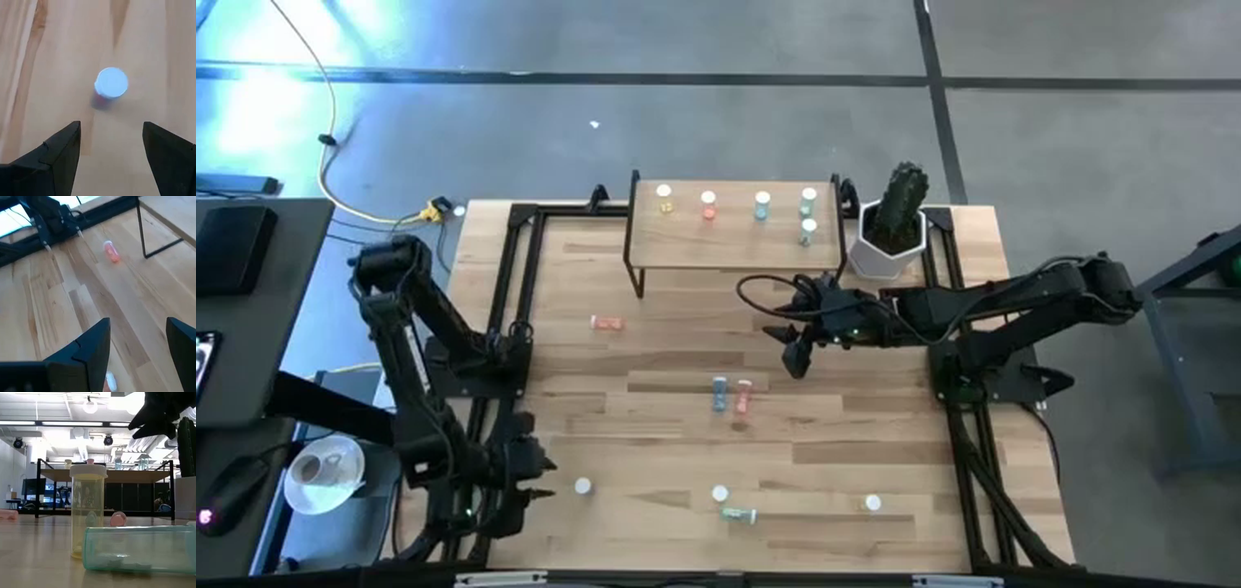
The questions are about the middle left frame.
(1) how much left or right till im lined up with the pink bottle at (111, 251)
Report lengths in m.
Solution: left: 0.044m
(2) Distance from the jaw tips to the pink bottle at (111, 251) along the approach axis (m)?
Solution: about 0.366m
